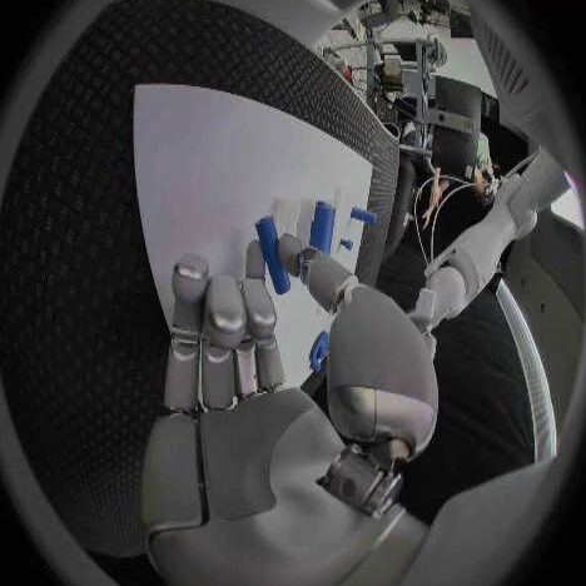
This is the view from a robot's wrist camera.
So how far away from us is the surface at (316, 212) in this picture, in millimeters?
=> 168 millimeters
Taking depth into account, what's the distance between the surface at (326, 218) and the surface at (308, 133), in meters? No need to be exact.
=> 0.08 meters
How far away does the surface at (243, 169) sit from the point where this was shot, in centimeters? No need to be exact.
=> 11 centimeters
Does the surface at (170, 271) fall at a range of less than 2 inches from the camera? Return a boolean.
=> false
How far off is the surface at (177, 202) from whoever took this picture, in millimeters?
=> 85 millimeters
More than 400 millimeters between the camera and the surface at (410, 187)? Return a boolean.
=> true
